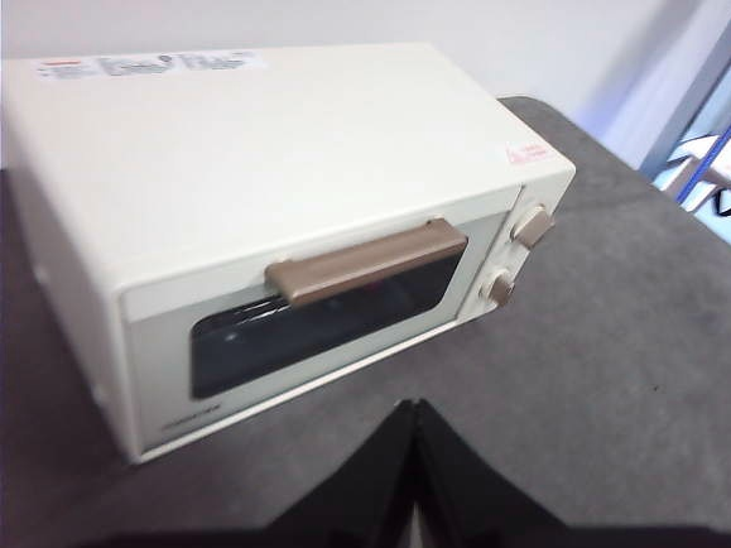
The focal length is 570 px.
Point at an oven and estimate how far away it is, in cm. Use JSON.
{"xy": [292, 215], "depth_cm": 33.3}
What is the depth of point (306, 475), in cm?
44.7
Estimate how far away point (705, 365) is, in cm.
66.2
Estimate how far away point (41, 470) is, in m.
0.402
